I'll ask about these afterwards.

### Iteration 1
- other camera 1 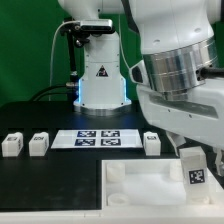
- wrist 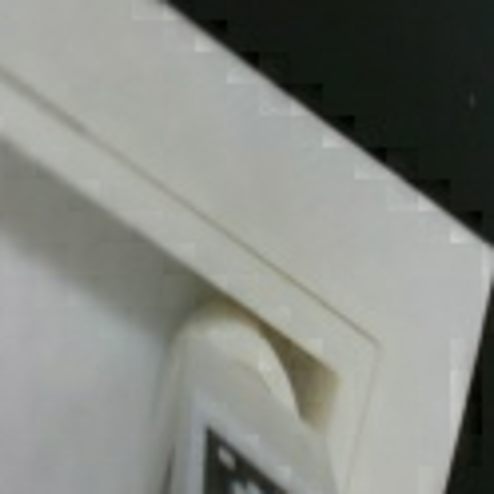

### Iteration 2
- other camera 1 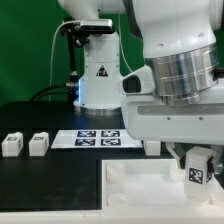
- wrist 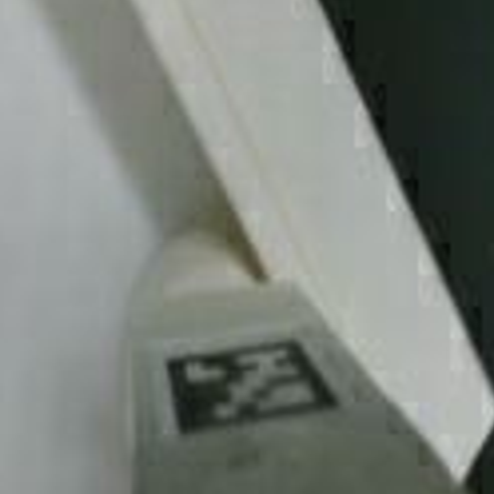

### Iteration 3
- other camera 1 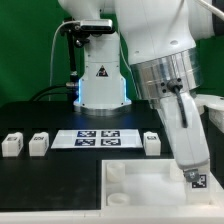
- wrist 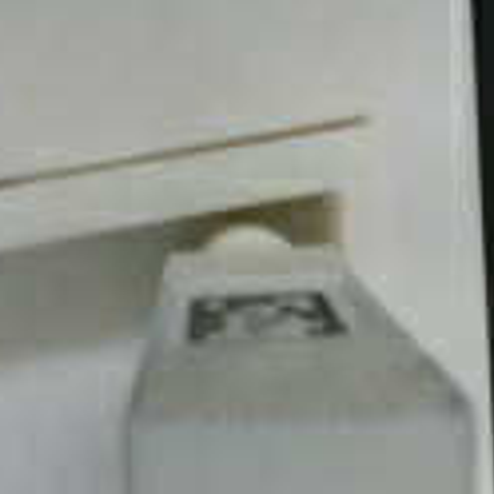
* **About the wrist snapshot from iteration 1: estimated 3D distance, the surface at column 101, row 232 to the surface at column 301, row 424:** 6 centimetres
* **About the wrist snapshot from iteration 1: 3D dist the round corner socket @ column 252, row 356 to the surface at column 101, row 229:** 5 centimetres
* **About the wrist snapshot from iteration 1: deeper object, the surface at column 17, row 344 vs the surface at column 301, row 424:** the surface at column 17, row 344
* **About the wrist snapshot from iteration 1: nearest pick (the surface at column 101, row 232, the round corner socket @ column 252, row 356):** the round corner socket @ column 252, row 356
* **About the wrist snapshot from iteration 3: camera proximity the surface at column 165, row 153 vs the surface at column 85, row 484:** the surface at column 165, row 153
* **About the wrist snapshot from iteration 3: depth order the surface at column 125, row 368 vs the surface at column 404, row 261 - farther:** the surface at column 125, row 368
